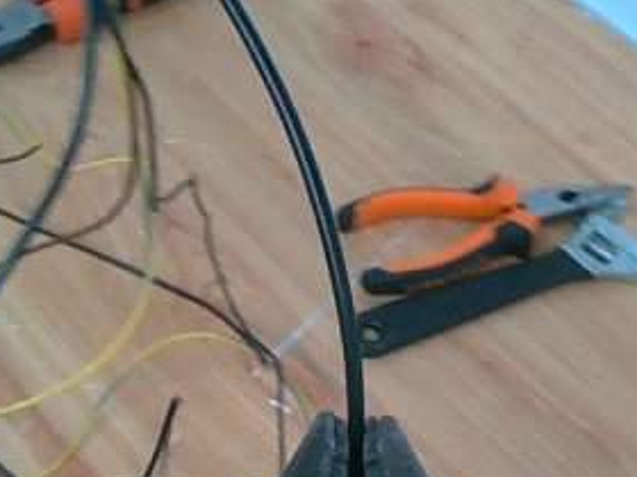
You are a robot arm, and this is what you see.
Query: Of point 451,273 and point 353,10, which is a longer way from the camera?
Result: point 353,10
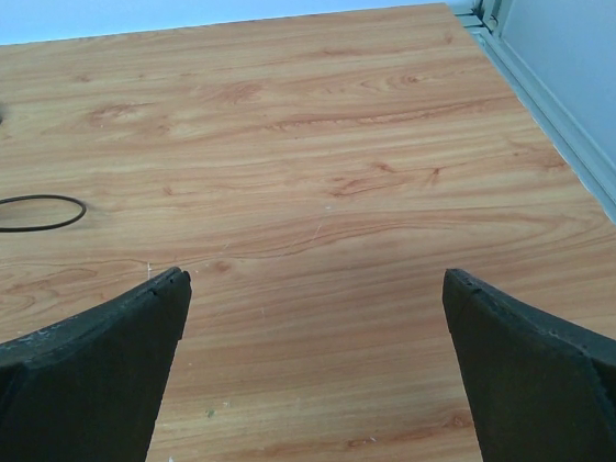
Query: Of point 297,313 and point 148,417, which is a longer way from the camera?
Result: point 297,313
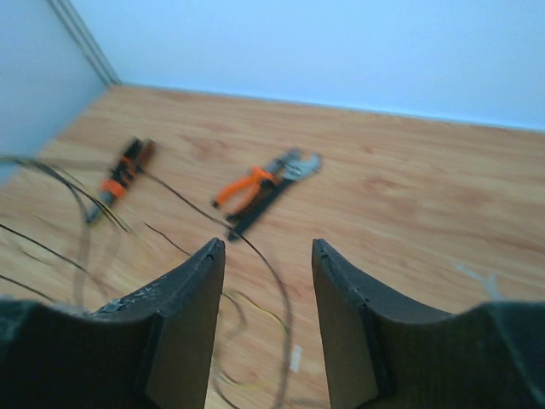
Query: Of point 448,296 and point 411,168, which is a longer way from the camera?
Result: point 411,168
